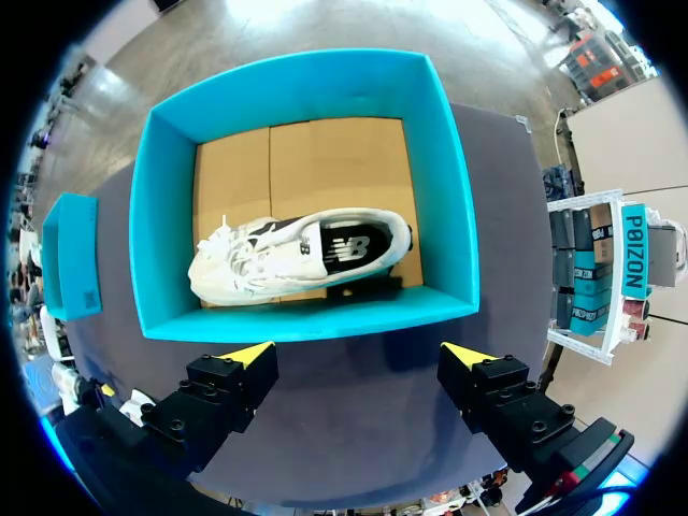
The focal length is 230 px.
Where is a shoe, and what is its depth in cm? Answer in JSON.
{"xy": [256, 262], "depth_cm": 21.7}
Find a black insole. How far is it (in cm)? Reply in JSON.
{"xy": [352, 246], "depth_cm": 26.7}
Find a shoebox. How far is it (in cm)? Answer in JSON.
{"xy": [271, 96], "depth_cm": 22.3}
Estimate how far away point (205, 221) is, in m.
0.29
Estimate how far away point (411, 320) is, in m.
0.19
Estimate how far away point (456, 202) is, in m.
0.20
